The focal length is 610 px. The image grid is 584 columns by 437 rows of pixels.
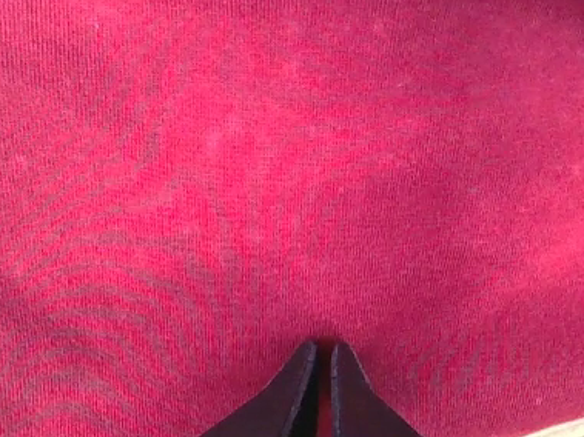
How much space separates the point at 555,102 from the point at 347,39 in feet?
0.17

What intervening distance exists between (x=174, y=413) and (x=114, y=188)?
0.05 meters

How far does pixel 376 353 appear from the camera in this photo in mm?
141

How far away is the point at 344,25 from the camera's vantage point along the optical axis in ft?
0.42

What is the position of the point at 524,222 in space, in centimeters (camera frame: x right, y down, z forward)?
(5.6, 0.1, 14.1)

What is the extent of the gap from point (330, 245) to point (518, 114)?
2.07 inches

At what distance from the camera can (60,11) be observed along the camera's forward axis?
0.12 metres

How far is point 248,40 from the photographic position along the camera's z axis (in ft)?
0.41

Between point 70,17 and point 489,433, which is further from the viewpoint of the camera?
point 489,433

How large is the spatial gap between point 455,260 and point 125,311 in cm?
7.5

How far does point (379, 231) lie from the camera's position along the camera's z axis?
137mm

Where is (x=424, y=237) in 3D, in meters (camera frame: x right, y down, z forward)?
(0.031, 0.004, 0.138)

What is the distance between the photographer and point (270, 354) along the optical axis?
138mm

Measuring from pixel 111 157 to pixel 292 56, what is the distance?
1.65 inches

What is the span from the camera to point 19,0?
0.12 m

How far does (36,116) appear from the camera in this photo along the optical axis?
0.12 m

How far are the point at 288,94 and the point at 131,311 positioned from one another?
0.188 feet

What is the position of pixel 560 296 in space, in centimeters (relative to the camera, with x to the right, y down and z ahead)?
(6.8, 1.9, 14.6)

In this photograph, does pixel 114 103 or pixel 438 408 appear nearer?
pixel 114 103

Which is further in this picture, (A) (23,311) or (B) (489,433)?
(B) (489,433)

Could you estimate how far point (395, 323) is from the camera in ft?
0.46
